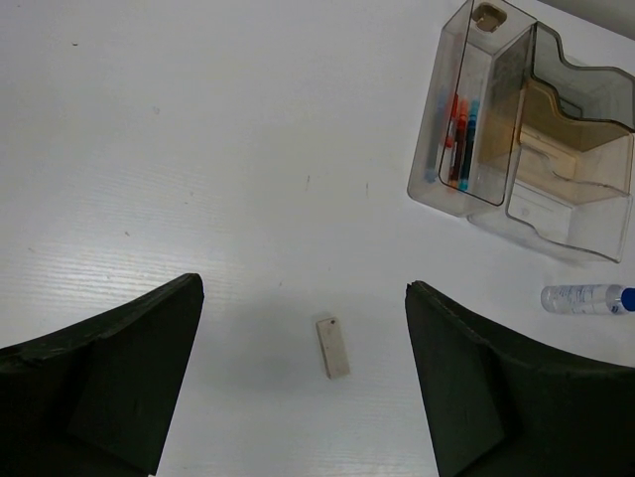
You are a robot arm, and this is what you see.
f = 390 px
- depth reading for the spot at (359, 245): 39.5cm
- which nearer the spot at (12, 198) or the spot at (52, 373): The spot at (52, 373)
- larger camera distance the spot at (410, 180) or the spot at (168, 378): The spot at (410, 180)
